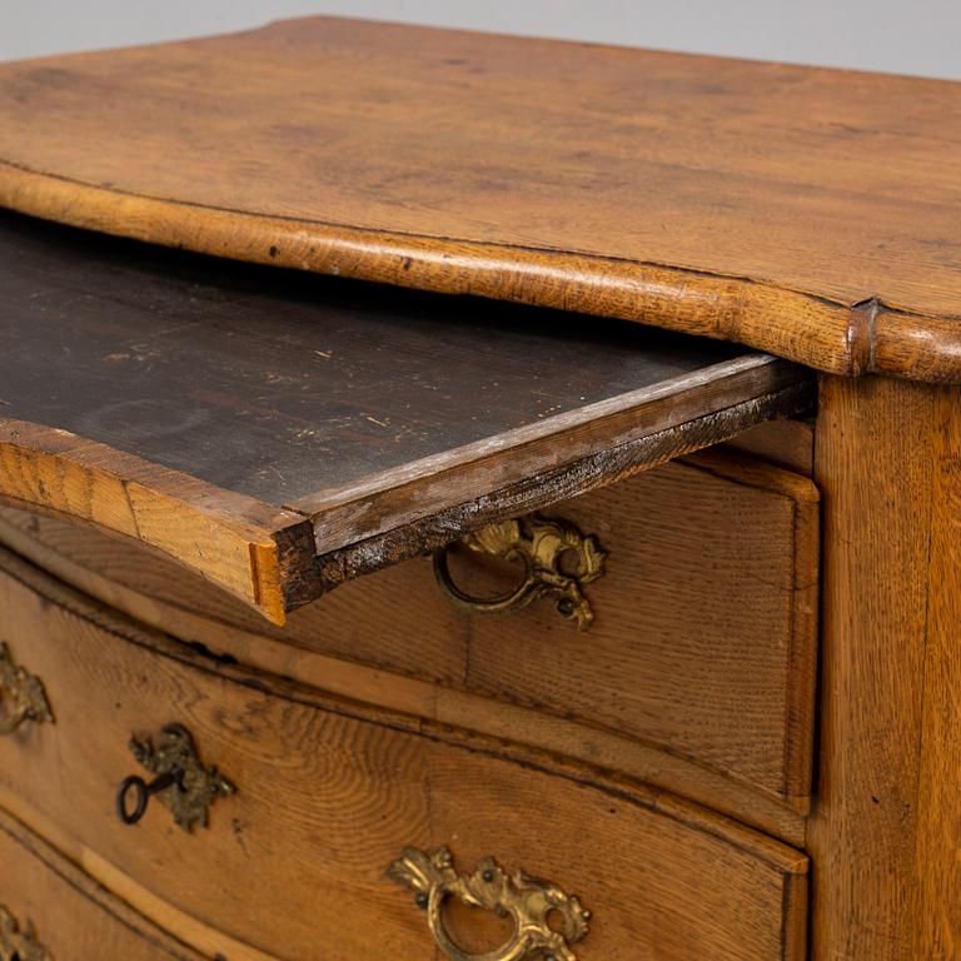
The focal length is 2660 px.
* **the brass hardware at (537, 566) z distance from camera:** 134cm
